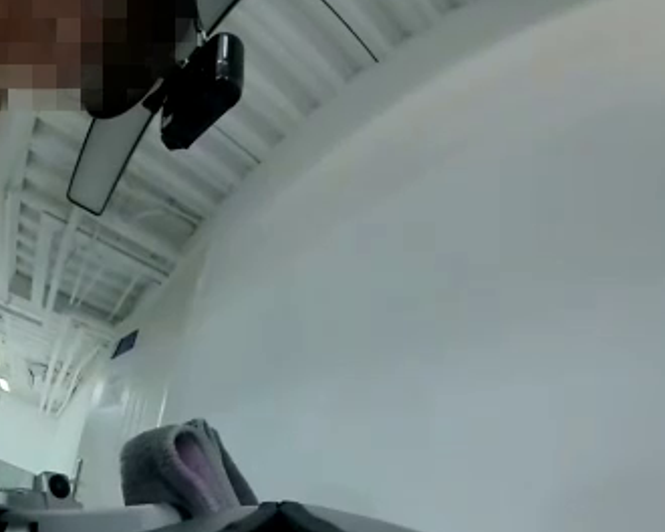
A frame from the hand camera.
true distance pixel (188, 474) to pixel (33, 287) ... 2.50 metres
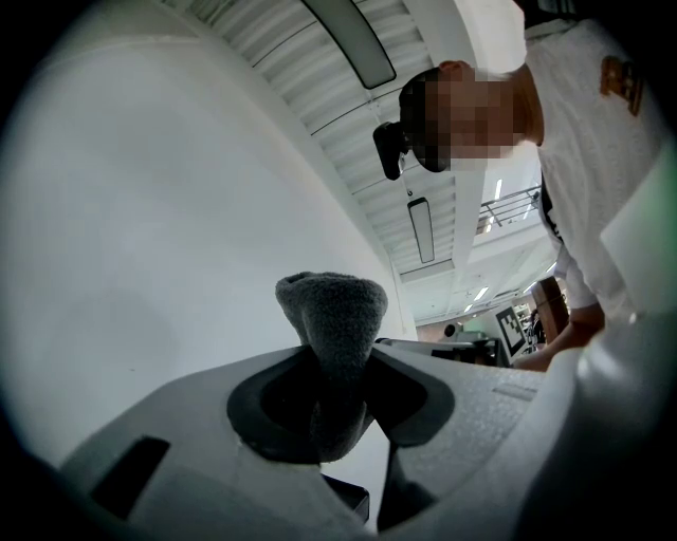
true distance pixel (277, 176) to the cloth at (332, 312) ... 0.64 metres
